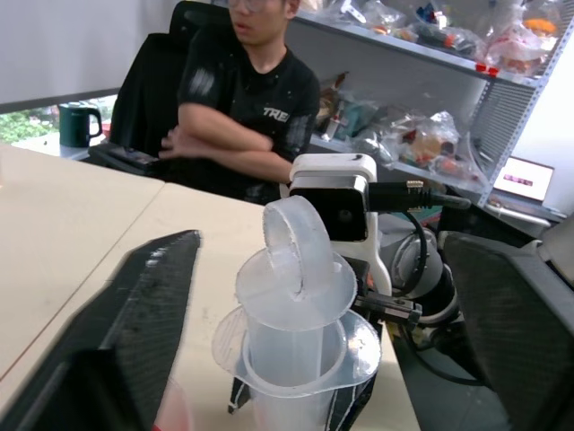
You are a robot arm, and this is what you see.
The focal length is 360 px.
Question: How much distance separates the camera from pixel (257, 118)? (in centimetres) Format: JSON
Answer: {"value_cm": 96.1}

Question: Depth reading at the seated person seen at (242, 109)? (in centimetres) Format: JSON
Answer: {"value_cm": 95.2}

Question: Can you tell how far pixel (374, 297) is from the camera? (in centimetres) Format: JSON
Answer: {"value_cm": 20.3}

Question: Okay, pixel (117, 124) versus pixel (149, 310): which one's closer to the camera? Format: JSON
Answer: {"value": "pixel (149, 310)"}

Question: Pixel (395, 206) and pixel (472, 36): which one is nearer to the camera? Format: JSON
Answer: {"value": "pixel (395, 206)"}

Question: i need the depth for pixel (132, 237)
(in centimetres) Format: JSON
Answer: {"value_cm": 49.0}

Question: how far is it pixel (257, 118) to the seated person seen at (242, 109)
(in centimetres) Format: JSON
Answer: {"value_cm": 4.7}

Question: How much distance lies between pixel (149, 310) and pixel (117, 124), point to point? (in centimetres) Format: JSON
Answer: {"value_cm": 124.5}

